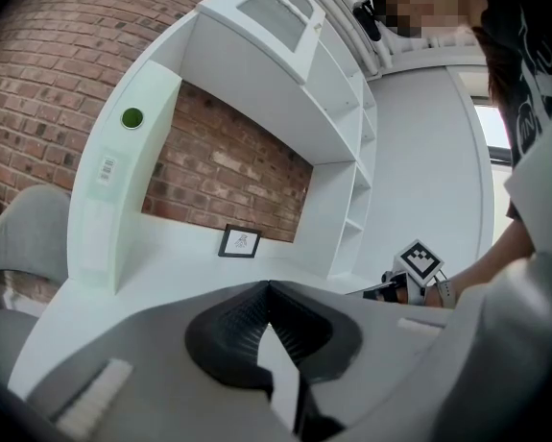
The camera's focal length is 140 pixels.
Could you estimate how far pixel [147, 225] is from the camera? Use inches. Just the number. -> 12.5
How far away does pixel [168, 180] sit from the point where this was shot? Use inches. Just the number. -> 15.4
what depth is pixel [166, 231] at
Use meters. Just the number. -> 0.356
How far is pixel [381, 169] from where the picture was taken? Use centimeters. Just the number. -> 73.8
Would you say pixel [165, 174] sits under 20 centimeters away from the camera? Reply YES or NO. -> NO
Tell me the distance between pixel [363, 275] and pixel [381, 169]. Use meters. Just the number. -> 0.628
